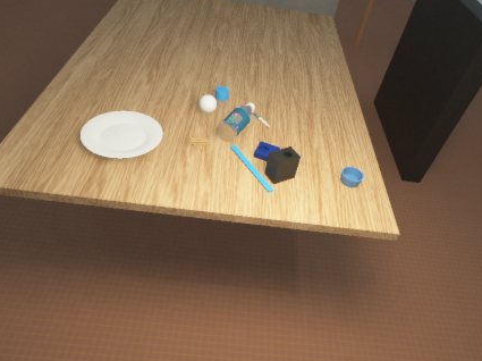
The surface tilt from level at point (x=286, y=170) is 90 degrees.
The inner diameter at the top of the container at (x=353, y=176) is 6 cm.
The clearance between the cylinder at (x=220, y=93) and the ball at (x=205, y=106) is 5 cm.
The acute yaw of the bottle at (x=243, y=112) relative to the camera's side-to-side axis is 64 degrees.
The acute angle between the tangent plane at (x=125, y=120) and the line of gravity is 77 degrees.
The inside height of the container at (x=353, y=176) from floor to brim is 2 cm.
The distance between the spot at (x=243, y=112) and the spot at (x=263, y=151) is 14 cm.
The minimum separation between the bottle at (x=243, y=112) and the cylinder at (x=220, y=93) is 9 cm.
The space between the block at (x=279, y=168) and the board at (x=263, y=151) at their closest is 3 cm.
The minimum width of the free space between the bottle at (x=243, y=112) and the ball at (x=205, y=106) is 6 cm.
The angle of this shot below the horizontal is 42 degrees.
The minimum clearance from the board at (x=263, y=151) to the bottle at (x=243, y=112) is 7 cm.
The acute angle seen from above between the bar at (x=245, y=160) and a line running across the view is 59 degrees.
